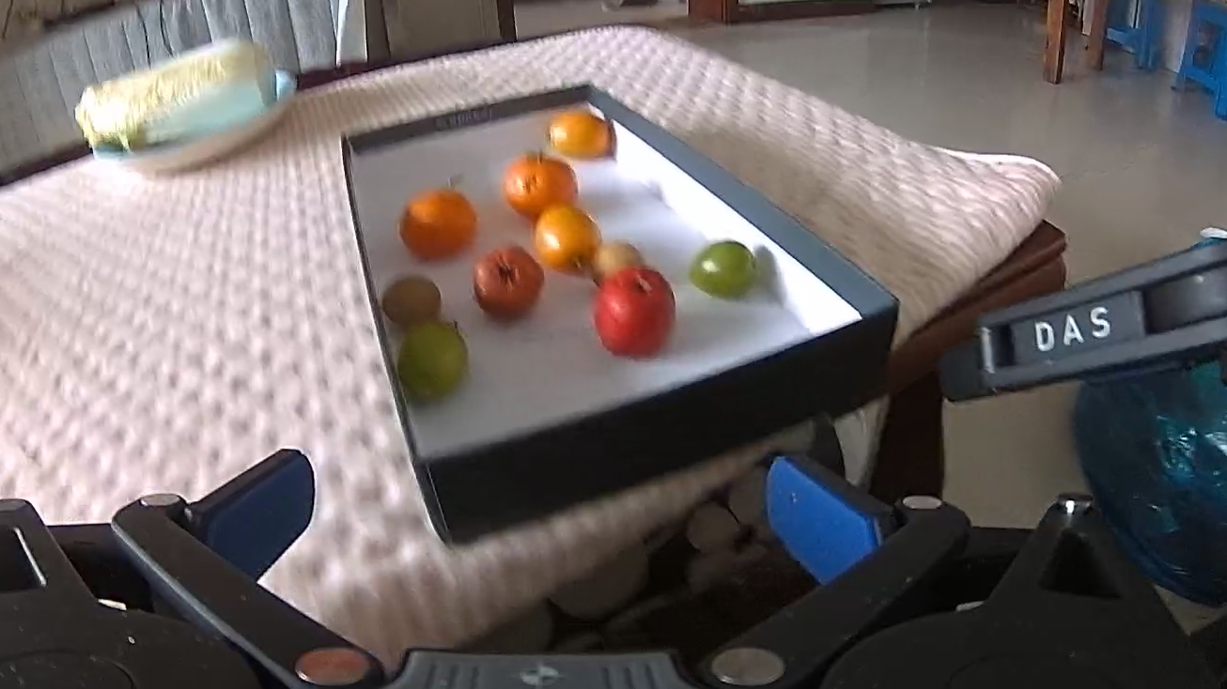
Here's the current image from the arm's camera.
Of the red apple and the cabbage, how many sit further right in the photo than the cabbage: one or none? one
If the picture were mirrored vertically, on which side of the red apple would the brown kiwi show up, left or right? left
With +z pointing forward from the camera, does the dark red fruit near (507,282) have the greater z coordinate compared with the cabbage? no
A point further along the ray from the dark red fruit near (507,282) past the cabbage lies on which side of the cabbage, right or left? left
